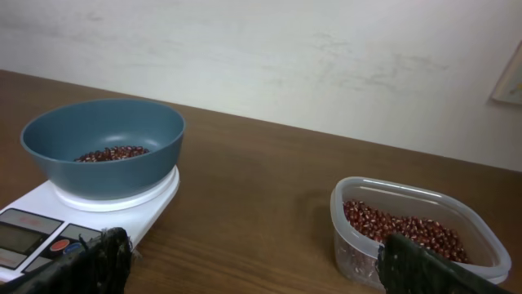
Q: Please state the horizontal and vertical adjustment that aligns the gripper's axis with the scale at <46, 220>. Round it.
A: Move the gripper 23 centimetres left and 12 centimetres down.
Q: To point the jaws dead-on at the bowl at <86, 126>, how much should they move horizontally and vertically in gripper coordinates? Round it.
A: Aligning the claw with the bowl at <86, 126> in the end effector's frame takes 24 centimetres left and 5 centimetres down.
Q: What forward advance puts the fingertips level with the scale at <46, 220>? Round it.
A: 15 centimetres more.
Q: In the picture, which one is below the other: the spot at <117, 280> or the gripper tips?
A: In the picture, the spot at <117, 280> is below the gripper tips.
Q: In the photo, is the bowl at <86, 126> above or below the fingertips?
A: In the photo, the bowl at <86, 126> is above the fingertips.
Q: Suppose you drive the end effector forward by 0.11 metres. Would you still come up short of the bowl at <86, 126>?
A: Yes.
